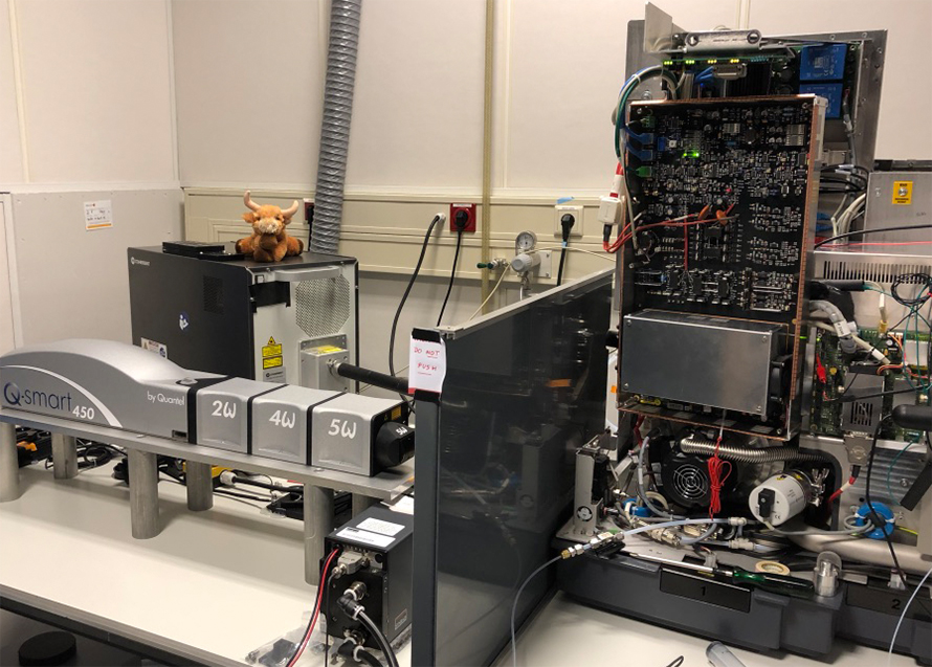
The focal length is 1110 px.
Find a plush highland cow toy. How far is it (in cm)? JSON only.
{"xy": [268, 232], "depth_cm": 239.8}
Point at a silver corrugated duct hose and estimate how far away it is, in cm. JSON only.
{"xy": [747, 451], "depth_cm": 185.2}
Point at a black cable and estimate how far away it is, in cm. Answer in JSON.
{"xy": [407, 291], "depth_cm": 339.2}
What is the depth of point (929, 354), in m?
1.783
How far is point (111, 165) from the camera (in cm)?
349.8
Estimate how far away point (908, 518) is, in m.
1.811
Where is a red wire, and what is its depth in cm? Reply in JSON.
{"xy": [716, 480], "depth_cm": 187.4}
